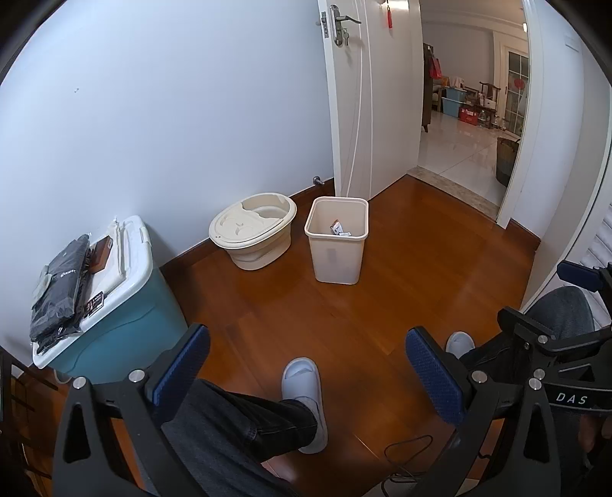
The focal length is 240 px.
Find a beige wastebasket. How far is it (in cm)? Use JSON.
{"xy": [336, 256], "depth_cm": 80.2}
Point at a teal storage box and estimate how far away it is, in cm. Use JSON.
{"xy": [139, 321], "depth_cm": 54.8}
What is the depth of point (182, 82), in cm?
59.5
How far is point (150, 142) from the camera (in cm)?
65.6
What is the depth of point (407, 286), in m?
0.848
